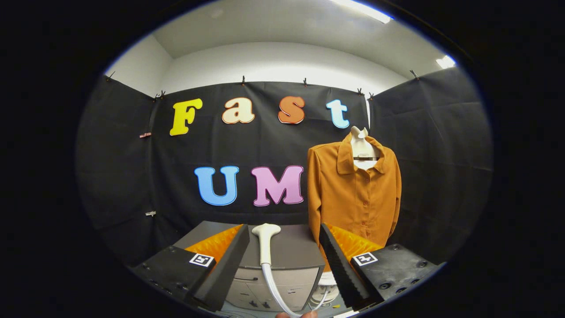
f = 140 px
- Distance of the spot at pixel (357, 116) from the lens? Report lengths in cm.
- 114.8 cm
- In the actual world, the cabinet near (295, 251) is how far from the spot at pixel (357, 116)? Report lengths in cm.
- 128.7 cm
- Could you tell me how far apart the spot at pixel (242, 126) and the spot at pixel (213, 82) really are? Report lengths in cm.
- 55.8 cm
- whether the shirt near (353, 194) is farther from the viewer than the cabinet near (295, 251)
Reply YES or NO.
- YES
